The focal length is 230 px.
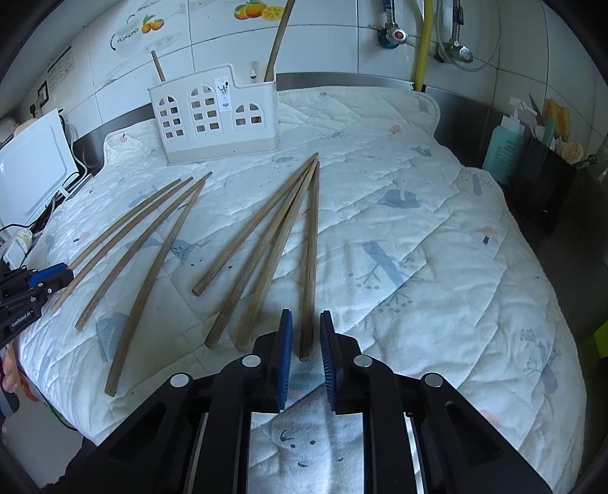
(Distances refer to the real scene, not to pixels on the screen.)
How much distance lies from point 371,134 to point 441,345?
373 mm

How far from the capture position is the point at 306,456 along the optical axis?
0.080m

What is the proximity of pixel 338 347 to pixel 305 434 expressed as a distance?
49 millimetres

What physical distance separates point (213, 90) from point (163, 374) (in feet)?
1.055

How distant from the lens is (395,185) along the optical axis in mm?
235

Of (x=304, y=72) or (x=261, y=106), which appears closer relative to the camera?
(x=261, y=106)

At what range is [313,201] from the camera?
21.2 centimetres

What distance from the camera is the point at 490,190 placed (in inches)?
8.56

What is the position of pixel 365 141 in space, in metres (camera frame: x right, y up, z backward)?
(0.102, 0.192, -0.340)

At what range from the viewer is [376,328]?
0.417 feet

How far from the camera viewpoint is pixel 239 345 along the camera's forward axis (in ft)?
0.401

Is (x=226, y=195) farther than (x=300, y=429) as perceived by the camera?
Yes

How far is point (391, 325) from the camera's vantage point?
127 mm

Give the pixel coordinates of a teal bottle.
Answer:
(504,148)

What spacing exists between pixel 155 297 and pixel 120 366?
60mm

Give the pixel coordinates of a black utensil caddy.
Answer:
(547, 179)

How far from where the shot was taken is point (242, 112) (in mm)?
266

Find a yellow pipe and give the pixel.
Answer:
[424, 42]

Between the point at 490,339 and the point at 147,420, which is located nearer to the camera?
the point at 147,420

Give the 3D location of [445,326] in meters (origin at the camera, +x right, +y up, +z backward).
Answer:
(0.088, -0.042, -0.121)
